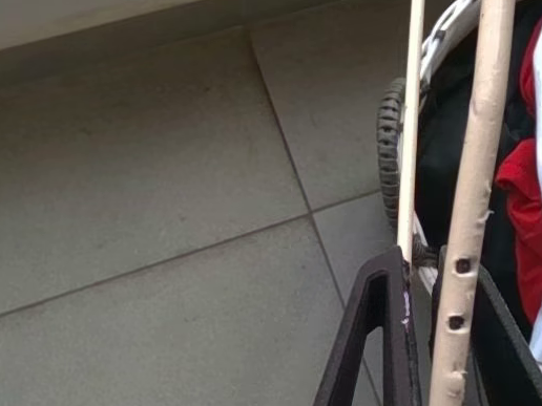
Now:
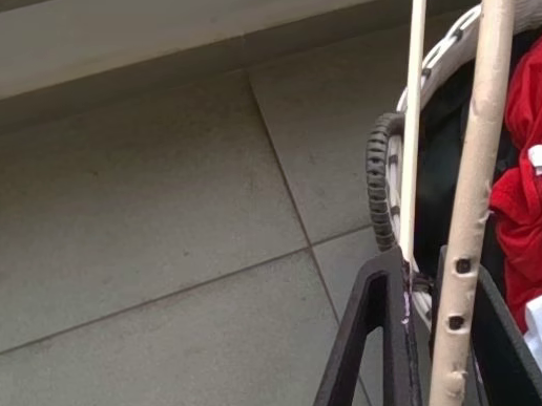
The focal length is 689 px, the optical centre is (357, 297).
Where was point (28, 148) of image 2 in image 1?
[19, 105]
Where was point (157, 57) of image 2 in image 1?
[153, 11]
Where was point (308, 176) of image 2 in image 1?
[309, 140]
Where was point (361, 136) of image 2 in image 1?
[368, 101]
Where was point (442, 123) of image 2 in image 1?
[454, 88]
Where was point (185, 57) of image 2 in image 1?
[183, 11]
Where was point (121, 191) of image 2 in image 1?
[115, 152]
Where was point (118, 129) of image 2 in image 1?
[112, 87]
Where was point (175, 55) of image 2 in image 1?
[173, 9]
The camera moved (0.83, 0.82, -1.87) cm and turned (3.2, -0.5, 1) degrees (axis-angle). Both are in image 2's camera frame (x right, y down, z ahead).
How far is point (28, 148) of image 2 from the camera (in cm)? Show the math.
In image 1: (19, 105)
Lens distortion: small
With the camera's turn undone = (19, 105) rotated by (-3.2, 0.5, -1) degrees = (28, 152)
Shift in y = 152 - 148 = 4 px, too small to triangulate
Depth: about 77.5 cm
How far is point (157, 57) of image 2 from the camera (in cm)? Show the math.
In image 1: (153, 11)
Lens distortion: small
With the camera's turn undone = (153, 11) rotated by (-3.2, 0.5, -1) degrees = (159, 59)
Shift in x = 159 - 157 = 2 px, too small to triangulate
Depth: about 74.6 cm
